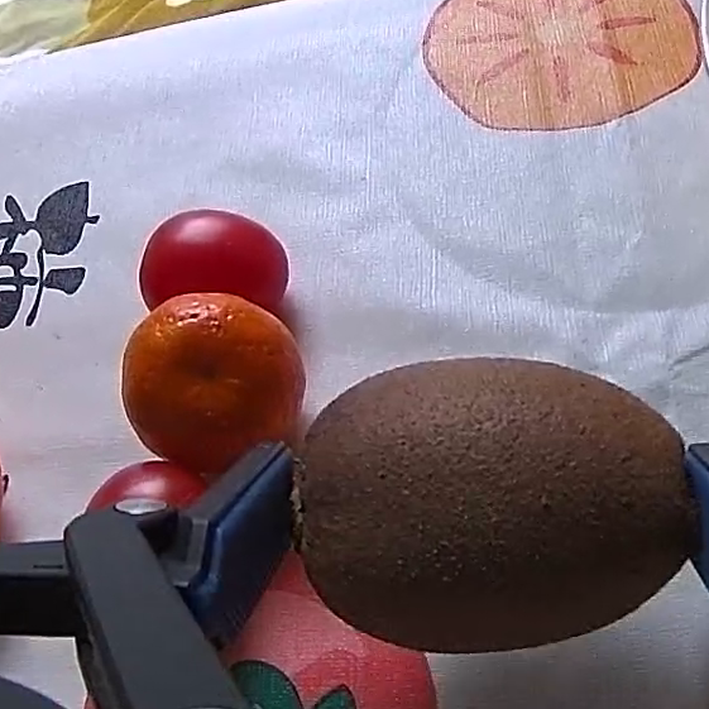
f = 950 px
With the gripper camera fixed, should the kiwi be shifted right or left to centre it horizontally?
left
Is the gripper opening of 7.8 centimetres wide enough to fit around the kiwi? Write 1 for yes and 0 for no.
1
